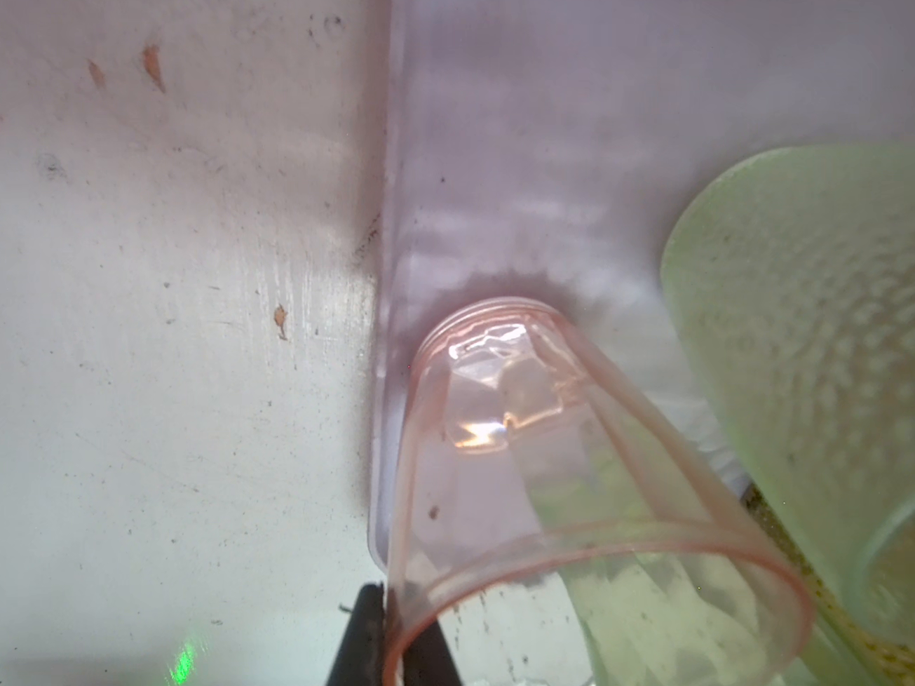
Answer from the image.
The gripper must shift which way to line up with the pale lilac tray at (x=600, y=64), left or right?
=> Right.
up or down, tool frame, gripper line to the pale lilac tray, how far
=> 3.7 inches up.
I'd like the distance from the camera to the pale lilac tray.
=> 3.9 inches.
